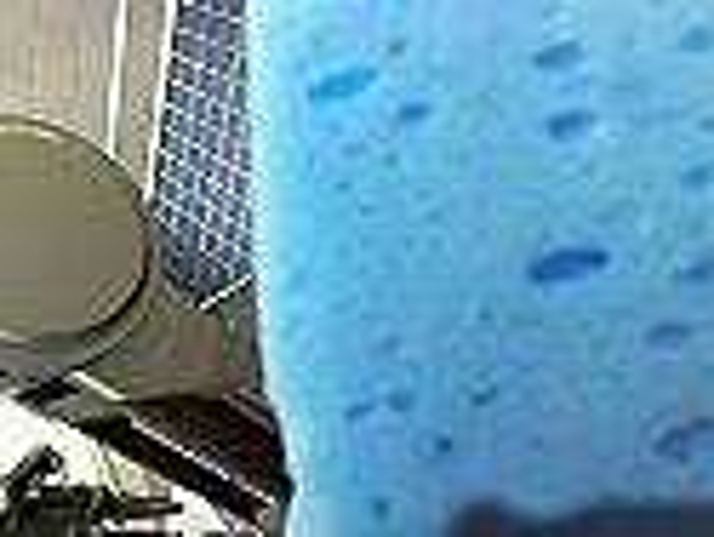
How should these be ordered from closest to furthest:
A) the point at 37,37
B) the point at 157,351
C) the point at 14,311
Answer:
the point at 14,311 < the point at 157,351 < the point at 37,37

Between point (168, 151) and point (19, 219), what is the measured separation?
3.228 feet

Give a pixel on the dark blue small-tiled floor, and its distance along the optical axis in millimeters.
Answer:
(208, 157), 1044 millimeters

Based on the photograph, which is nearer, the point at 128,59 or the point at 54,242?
the point at 54,242

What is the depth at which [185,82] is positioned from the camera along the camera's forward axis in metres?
1.050

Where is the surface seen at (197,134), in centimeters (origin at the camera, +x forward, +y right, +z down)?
(105.6, -34.5, -29.0)

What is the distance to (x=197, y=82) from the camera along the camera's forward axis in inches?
40.36

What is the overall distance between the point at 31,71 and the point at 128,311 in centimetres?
89.3

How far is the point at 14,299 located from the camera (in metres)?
0.211

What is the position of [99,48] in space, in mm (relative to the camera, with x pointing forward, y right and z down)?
(973, -518, -444)

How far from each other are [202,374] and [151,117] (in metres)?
1.010

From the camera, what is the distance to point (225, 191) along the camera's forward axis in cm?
103.3

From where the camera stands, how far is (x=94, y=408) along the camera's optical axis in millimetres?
289

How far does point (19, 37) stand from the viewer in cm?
84.6

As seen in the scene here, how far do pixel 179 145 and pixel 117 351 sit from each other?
945 millimetres

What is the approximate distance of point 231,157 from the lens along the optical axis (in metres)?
1.005

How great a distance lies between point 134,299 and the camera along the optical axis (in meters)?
0.247

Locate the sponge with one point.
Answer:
(528, 259)

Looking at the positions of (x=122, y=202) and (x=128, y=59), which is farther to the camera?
(x=128, y=59)
